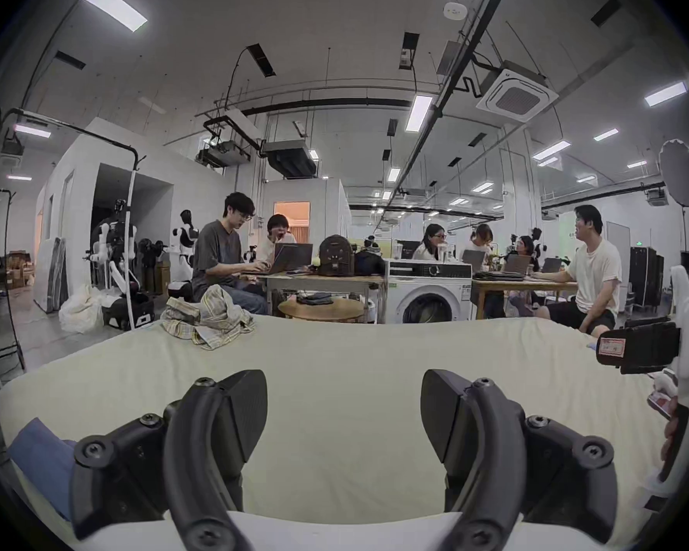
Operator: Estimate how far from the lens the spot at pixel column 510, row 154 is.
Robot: 4.81 m.
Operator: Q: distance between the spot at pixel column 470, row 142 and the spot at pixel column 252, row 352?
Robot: 8.44 m.
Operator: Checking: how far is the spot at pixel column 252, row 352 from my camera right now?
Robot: 0.61 m.
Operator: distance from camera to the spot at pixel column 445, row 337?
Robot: 0.79 m.
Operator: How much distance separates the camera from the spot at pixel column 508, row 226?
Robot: 5.32 m.
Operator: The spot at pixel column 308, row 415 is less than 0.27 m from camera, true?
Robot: No.
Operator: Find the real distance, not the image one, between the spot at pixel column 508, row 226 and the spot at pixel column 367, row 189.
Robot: 4.85 m.
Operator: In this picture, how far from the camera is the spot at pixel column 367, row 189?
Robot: 7.39 m.
